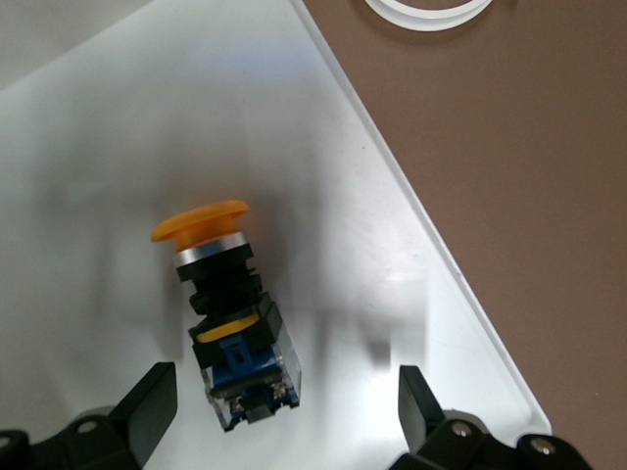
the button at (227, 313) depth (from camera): 13 cm
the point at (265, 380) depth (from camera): 14 cm
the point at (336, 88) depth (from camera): 16 cm
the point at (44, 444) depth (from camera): 11 cm
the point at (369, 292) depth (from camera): 17 cm
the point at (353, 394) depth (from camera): 17 cm
